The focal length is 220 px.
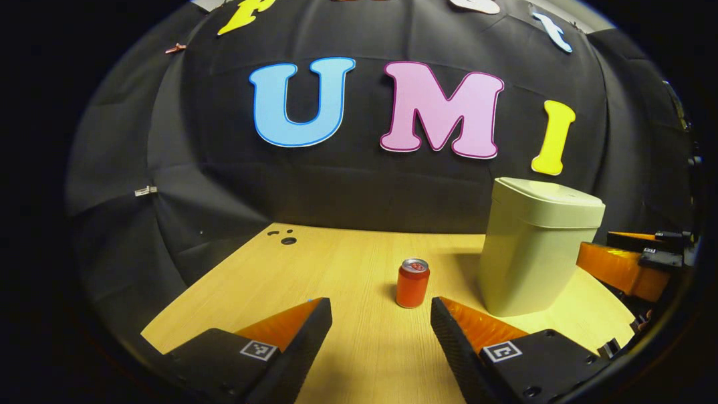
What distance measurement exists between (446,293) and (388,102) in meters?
0.574

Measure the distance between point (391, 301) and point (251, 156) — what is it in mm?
650

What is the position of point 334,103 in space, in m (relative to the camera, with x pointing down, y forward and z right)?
(-0.317, 0.557, -0.078)

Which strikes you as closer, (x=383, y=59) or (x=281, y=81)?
(x=383, y=59)

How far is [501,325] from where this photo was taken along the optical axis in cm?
8.4

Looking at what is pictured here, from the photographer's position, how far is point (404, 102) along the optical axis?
0.529 metres

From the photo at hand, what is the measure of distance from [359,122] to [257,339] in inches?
23.69

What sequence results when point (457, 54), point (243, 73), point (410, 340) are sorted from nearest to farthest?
point (410, 340) → point (457, 54) → point (243, 73)

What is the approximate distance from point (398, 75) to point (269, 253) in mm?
694

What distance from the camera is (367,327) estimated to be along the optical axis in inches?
13.32

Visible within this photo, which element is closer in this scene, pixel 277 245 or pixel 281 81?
pixel 281 81

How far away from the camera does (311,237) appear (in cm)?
72.4

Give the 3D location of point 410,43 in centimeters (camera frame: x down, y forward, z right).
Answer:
(-52.5, 44.8, 12.4)

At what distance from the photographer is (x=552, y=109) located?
407mm

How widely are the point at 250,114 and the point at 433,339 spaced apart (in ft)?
2.697

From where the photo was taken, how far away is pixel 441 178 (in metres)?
0.604

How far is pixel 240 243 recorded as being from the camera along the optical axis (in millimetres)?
783

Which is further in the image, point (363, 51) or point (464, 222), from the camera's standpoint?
point (464, 222)

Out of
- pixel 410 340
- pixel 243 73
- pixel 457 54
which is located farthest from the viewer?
pixel 243 73

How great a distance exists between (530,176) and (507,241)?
403mm

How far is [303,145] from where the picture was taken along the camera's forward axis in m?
0.619

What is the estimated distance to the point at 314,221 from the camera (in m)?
0.751

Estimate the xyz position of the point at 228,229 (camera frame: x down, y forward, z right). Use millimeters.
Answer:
(119, 756, -536)
